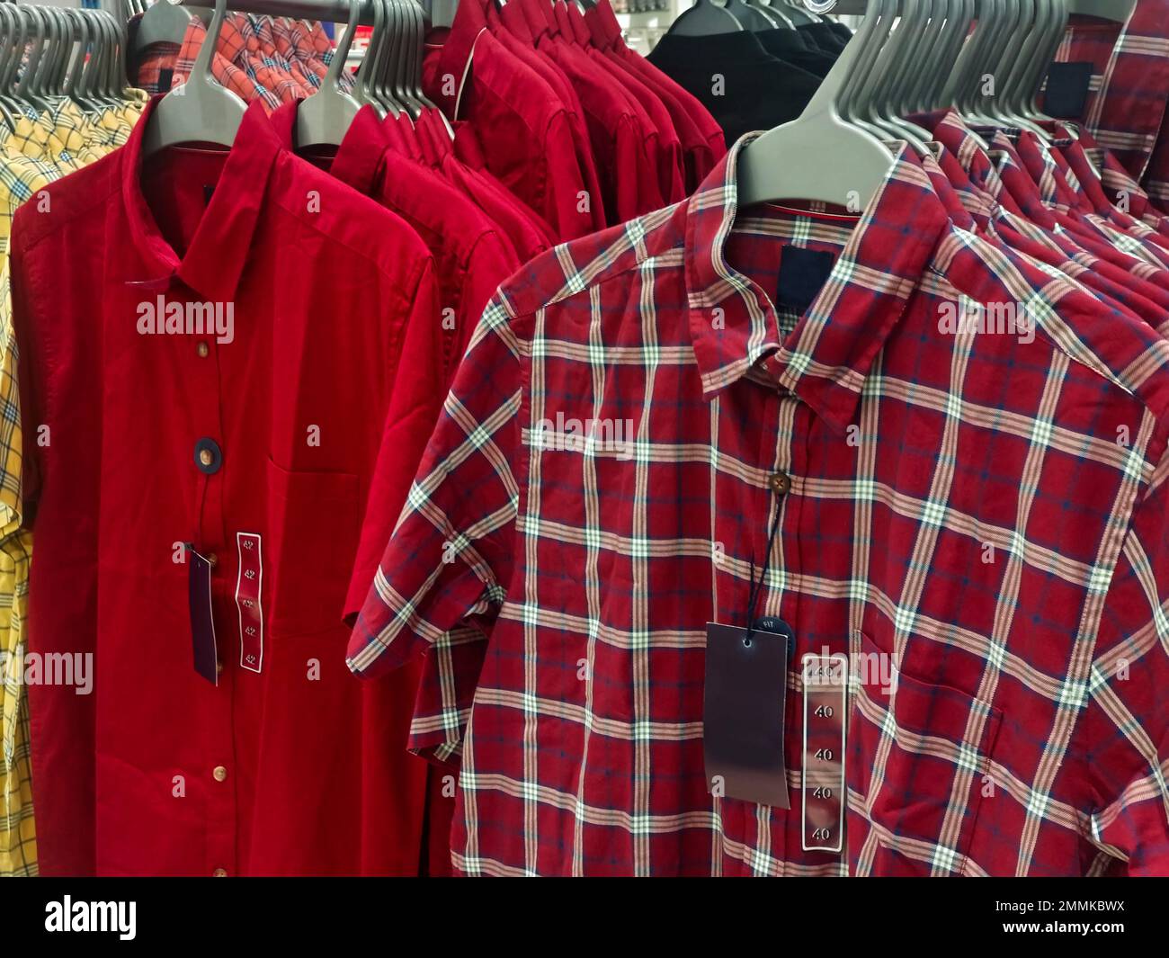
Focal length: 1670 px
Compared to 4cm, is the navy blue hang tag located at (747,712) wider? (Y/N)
Y.
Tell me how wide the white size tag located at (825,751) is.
2.5cm.
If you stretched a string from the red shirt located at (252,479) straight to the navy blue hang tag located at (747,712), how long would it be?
45.4cm.
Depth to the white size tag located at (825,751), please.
106.9cm.
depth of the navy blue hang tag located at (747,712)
107.3cm.
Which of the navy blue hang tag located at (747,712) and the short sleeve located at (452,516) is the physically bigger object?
The short sleeve.
